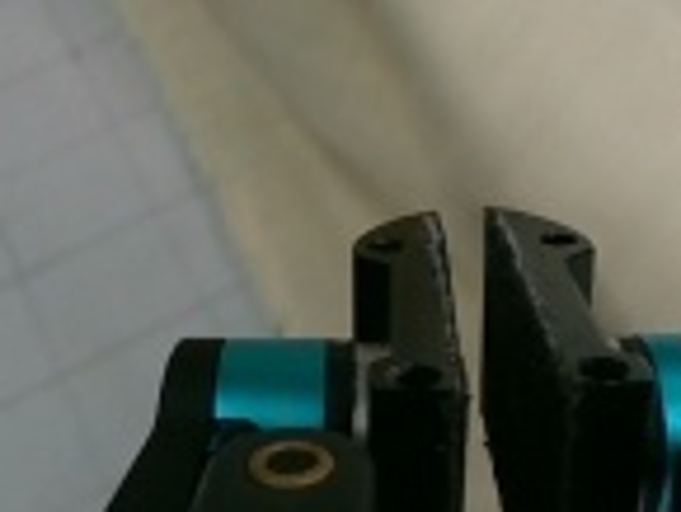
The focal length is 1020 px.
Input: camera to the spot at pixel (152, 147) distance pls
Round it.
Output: 0.17 metres
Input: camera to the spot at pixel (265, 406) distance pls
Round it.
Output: 0.08 metres
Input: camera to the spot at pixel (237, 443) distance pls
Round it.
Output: 0.07 metres
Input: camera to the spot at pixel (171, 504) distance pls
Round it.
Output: 0.07 metres
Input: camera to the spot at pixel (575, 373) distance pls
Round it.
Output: 0.08 metres
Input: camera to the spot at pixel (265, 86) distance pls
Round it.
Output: 0.18 metres
